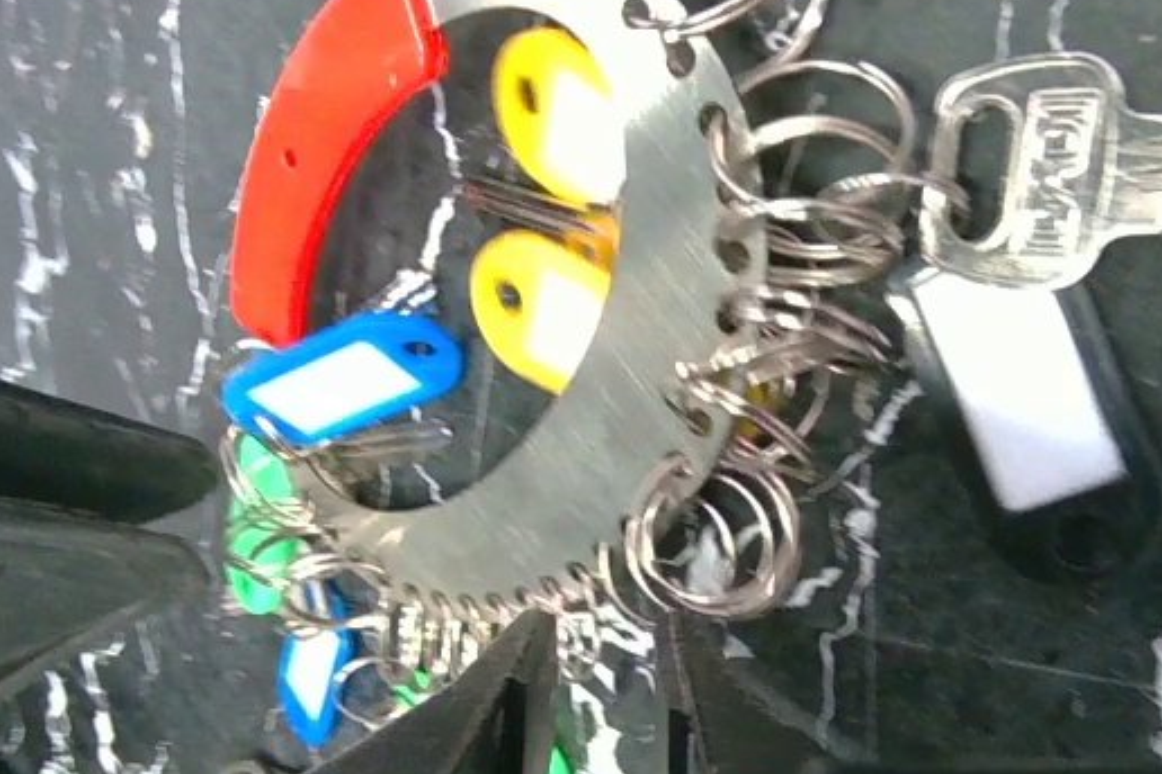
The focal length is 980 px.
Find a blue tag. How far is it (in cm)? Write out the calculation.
Pixel: (372, 365)
Edge pixels: (323, 331), (362, 427)
Apparent span = √((362 - 323)² + (427 - 331)²) = 104 px
Physical span ≈ 2.0 cm
Depth = focal length · physical span / apparent span = 980 · 2.0 / 104 = 18.8 cm
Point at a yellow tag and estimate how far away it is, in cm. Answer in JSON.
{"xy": [539, 286], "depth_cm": 14.9}
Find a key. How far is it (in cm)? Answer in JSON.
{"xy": [1115, 174], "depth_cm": 10.3}
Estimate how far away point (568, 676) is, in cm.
18.3
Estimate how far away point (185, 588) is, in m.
0.194
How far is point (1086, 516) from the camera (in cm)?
11.7
